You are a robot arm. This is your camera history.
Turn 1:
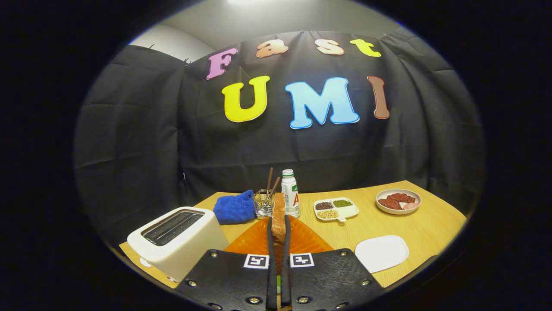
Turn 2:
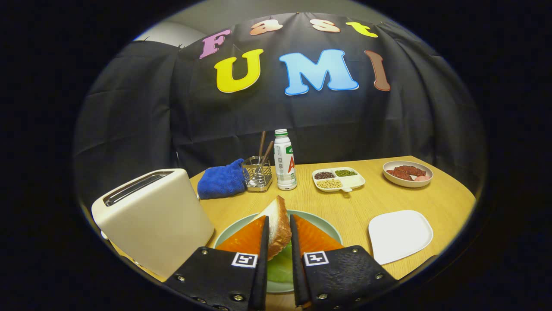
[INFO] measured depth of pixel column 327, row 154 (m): 0.656
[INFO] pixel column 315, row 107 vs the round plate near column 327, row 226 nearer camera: round plate near column 327, row 226
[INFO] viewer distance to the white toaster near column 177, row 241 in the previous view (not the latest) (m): 0.139
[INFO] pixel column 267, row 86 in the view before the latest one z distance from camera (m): 0.703
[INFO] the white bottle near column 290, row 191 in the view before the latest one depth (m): 0.458
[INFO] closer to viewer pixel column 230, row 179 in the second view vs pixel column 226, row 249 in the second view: pixel column 226, row 249 in the second view
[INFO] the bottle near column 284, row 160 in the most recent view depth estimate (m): 0.406
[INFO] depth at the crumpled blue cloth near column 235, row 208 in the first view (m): 0.482
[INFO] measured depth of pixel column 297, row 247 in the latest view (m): 0.080
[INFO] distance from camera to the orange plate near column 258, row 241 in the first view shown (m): 0.092
